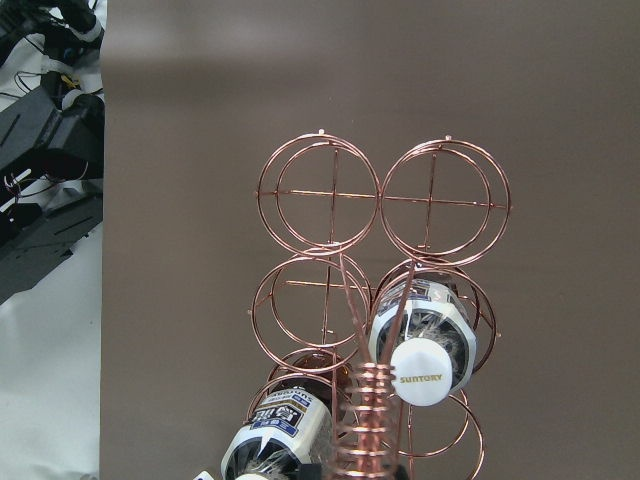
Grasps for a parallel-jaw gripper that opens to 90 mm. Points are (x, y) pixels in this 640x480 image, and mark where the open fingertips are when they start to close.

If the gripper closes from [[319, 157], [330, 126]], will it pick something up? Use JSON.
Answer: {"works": true}

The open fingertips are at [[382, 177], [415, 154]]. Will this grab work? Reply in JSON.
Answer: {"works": false, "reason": "finger_hits_object"}

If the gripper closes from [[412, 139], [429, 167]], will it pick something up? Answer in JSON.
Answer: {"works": true}

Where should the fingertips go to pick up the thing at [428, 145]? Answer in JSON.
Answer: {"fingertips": [[416, 138], [429, 167]]}

